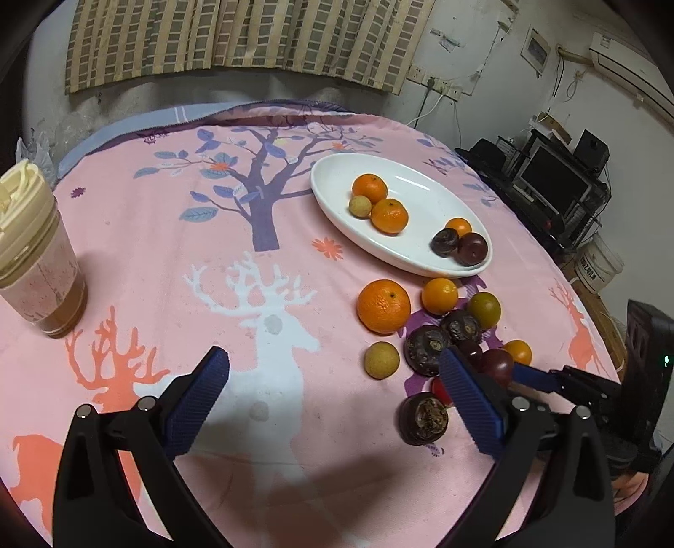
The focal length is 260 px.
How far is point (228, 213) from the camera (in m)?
0.255
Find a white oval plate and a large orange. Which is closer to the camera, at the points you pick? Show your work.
White oval plate: pixel (421, 185), depth ≈ 39.8 cm
Large orange: pixel (383, 306), depth ≈ 19.3 cm
Compare the depths: 19.3 < 39.8
Closer: large orange
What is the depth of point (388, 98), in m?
0.969
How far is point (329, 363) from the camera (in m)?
0.180
